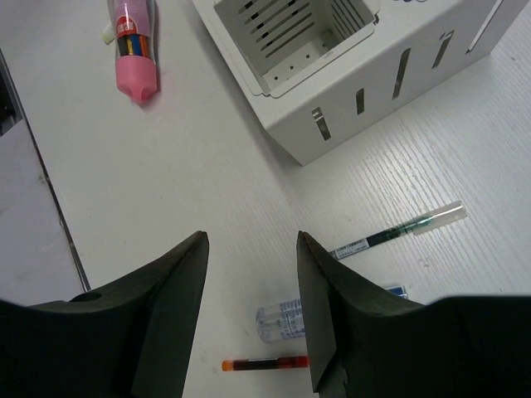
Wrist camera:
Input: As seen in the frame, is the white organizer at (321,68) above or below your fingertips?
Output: above
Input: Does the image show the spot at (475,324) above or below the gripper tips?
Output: below
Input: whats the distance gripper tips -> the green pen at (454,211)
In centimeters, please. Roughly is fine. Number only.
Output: 21
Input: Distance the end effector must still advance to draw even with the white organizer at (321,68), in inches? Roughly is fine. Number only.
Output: 4
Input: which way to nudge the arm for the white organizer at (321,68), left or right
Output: right
